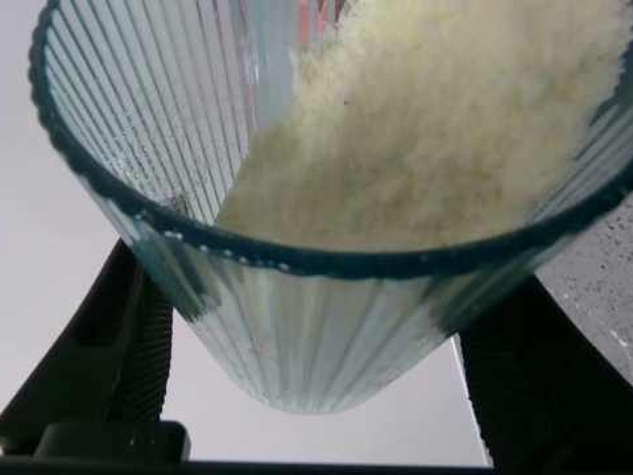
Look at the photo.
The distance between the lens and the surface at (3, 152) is 343 mm.
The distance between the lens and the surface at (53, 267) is 376 mm.
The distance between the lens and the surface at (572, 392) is 76 mm.
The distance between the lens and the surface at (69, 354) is 71 mm.
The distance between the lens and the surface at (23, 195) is 356 mm.
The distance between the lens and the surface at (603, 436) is 71 mm.
